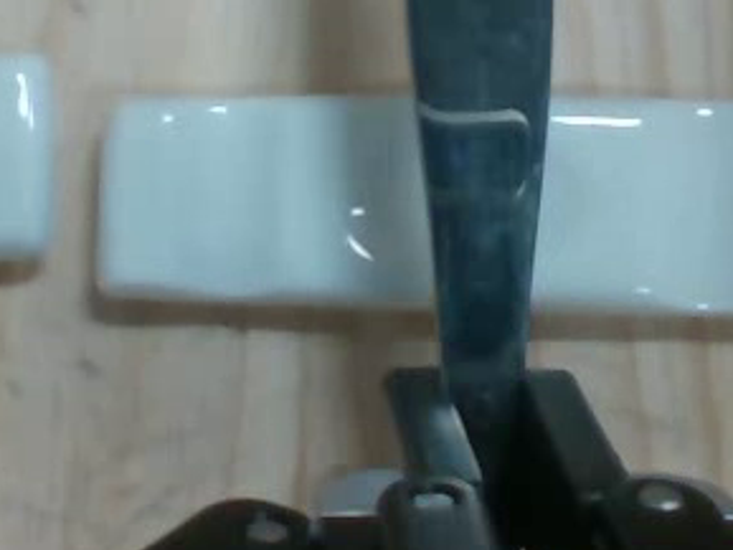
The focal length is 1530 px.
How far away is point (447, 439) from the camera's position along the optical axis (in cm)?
16.5

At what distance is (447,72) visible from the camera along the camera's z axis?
0.563ft

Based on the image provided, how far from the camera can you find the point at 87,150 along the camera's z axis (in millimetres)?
248

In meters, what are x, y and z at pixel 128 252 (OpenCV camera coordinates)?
(-0.037, -0.003, 0.237)

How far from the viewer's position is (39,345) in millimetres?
243

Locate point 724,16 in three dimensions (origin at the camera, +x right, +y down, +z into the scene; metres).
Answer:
(0.058, -0.042, 0.255)

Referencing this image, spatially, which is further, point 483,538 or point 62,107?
point 62,107

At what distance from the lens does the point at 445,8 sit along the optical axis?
17.0 centimetres

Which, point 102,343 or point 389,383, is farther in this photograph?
point 102,343

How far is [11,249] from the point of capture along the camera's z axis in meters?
0.239

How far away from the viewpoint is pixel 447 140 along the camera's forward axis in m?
0.174

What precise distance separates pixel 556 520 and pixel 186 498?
0.097 m

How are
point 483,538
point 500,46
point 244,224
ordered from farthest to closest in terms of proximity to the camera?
point 244,224 > point 500,46 > point 483,538

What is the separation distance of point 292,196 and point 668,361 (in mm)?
64

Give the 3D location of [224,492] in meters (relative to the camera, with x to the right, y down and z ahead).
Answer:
(-0.022, 0.034, 0.241)

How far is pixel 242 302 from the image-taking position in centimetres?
23.9

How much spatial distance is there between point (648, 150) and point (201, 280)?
0.235 feet

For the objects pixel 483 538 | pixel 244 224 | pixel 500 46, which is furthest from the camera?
pixel 244 224

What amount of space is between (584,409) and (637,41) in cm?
10.2

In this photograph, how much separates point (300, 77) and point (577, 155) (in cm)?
4.7

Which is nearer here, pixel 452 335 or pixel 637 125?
pixel 452 335

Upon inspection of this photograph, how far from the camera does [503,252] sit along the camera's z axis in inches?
6.92

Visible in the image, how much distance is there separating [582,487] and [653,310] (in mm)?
95
